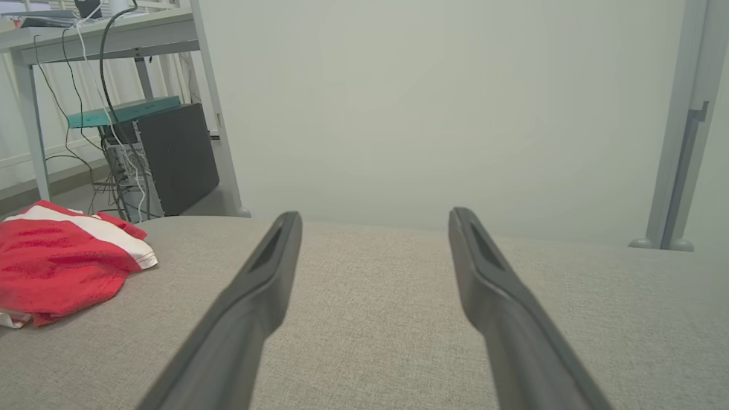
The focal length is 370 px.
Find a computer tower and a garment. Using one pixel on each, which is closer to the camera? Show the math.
Computer tower: pixel (164, 146), depth: about 156.8 cm
Garment: pixel (58, 257), depth: about 39.2 cm
Compare the depths: 39.2 < 156.8
Answer: garment
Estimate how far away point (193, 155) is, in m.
1.795
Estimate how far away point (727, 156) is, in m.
0.596
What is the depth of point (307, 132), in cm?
85.4
